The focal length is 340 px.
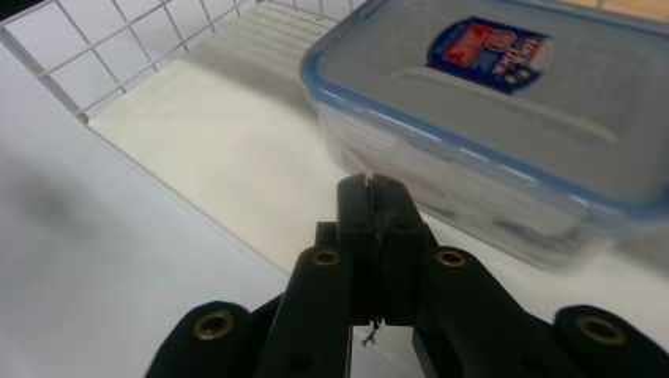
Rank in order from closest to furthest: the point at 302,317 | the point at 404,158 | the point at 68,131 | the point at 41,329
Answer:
the point at 302,317
the point at 404,158
the point at 41,329
the point at 68,131

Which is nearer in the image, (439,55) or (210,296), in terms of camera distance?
(439,55)

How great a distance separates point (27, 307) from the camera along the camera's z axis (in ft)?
0.491

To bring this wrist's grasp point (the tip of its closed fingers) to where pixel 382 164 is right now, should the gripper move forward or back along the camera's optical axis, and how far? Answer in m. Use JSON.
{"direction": "forward", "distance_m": 0.019}

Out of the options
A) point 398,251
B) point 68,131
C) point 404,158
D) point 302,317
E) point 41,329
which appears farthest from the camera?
point 68,131

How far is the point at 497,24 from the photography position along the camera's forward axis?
0.128 meters

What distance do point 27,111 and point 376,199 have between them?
0.870ft

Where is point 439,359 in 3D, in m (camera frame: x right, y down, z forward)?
(0.020, 0.033, 0.066)

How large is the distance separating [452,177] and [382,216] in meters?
0.042

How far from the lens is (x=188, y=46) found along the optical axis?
0.251 m

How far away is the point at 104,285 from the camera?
15.3 cm

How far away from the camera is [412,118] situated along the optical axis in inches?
4.09

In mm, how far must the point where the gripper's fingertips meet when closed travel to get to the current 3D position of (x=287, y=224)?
46

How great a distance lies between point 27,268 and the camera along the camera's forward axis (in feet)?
0.528

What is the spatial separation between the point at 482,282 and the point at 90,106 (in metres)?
0.228

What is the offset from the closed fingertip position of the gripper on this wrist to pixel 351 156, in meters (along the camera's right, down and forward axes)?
(-0.002, -0.022, 0.031)

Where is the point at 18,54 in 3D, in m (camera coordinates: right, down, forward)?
(-0.151, -0.065, 0.163)

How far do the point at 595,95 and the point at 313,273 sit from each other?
101mm

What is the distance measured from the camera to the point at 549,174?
0.288 ft

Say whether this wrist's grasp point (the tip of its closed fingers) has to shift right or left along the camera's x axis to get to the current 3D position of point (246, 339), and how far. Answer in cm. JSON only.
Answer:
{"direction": "left", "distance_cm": 2.3}

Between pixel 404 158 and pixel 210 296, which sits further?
pixel 210 296

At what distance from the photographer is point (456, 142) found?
0.321 feet

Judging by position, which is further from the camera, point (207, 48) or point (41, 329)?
point (207, 48)

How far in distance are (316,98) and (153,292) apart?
110 mm

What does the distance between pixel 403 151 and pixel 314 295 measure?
5.9cm

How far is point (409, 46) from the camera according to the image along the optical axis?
0.408 feet

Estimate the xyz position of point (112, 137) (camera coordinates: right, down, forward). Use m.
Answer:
(-0.122, -0.029, 0.188)
